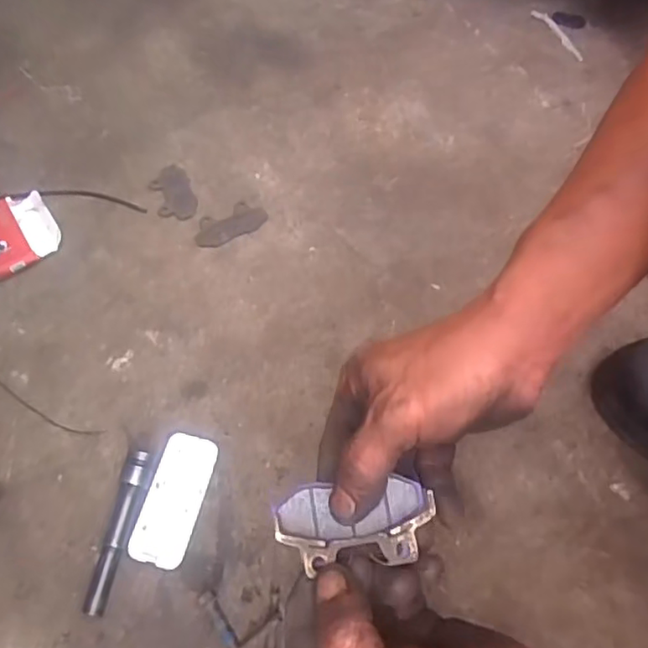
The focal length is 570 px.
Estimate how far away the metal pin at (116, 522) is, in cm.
41.6
